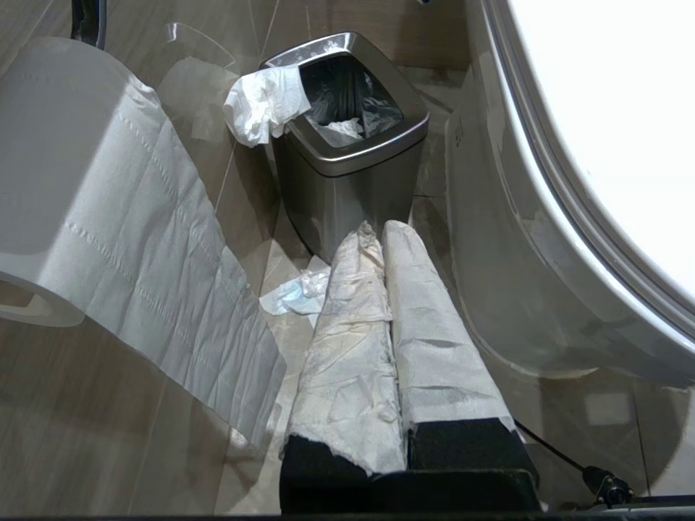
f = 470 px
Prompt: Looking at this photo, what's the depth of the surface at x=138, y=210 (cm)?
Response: Close to 20.4 cm.

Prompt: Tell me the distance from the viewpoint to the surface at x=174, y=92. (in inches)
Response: I'd estimate 16.8 in.

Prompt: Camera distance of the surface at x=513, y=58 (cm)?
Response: It's roughly 45.3 cm from the lens.

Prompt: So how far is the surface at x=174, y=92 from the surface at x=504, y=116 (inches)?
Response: Approximately 12.3 in.

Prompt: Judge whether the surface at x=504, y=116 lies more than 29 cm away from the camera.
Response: yep

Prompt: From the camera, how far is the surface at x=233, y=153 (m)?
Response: It's roughly 0.622 m from the lens.

